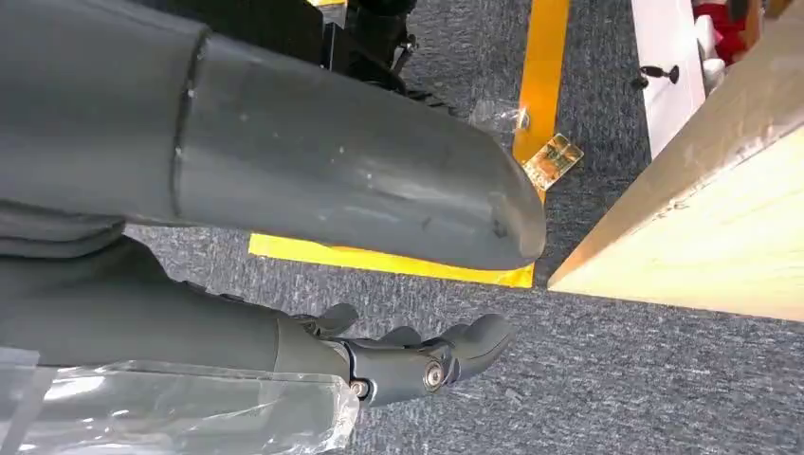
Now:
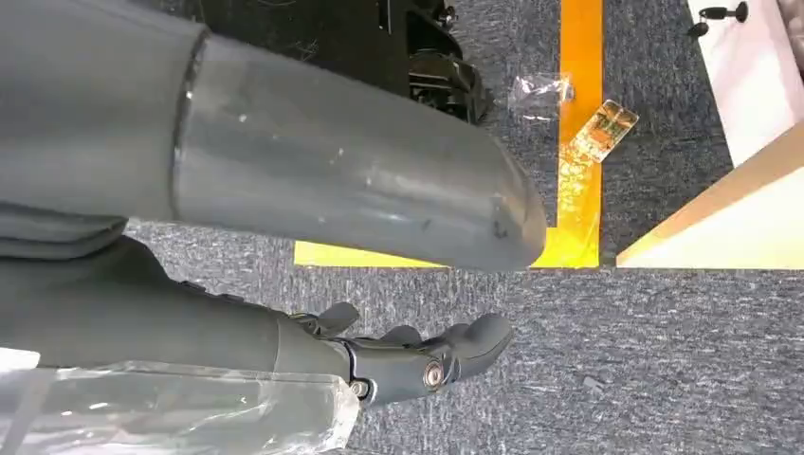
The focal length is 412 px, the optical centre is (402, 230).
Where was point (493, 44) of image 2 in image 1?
[462, 65]
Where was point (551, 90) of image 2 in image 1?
[508, 117]
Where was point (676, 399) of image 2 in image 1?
[583, 415]
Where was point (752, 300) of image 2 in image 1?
[658, 332]
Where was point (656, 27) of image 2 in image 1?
[609, 72]
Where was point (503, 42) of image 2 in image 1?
[472, 64]
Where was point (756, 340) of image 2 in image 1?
[657, 368]
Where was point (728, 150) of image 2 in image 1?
hidden
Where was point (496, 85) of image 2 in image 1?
[459, 105]
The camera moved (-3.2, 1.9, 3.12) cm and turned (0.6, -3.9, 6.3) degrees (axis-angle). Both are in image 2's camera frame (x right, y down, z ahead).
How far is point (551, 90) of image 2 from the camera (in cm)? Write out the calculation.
In image 1: (508, 117)
Lens distortion: small
Corrected for the turn = (508, 117) rotated by (-0.6, 3.9, -6.3) degrees = (525, 107)
Parallax in x = 525 - 551 = -26 px
Pixels from centre = 525 - 402 = 123 px
Depth = (focal length × move right - pixels from centre × move ahead) / parallax = (412 × (-3.2) - 123 × 3.12) / (-26) = (-1318.4 - 383.76) / (-26) = -1702.16 / (-26) = 65.5 cm
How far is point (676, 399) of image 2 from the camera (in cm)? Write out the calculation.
In image 1: (583, 415)
Lens distortion: small
Corrected for the turn = (583, 415) rotated by (-0.6, 3.9, -6.3) degrees = (639, 403)
Parallax in x = 639 - 676 = -37 px
Pixels from centre = 639 - 402 = 237 px
Depth = (focal length × move right - pixels from centre × move ahead) / parallax = (412 × (-3.2) - 237 × 3.12) / (-37) = (-1318.4 - 739.44) / (-37) = -2057.84 / (-37) = 55.6 cm
